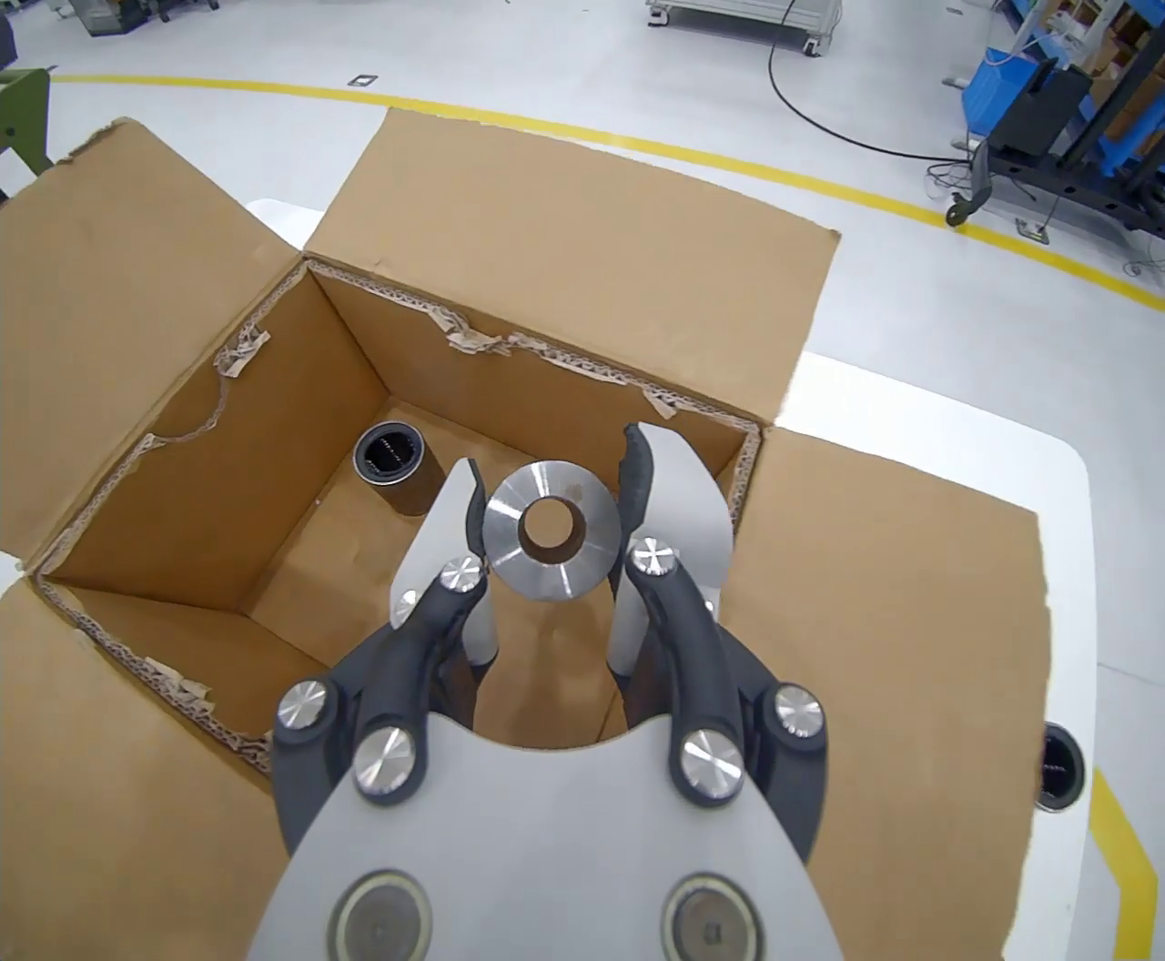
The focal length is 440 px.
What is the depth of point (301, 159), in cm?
165.0
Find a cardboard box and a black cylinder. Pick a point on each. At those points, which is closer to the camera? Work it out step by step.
Cardboard box: pixel (520, 295), depth ≈ 24.1 cm
Black cylinder: pixel (406, 475), depth ≈ 29.6 cm
Depths: 24.1 < 29.6
Closer: cardboard box
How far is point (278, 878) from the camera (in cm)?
13.9
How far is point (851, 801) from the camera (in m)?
0.14
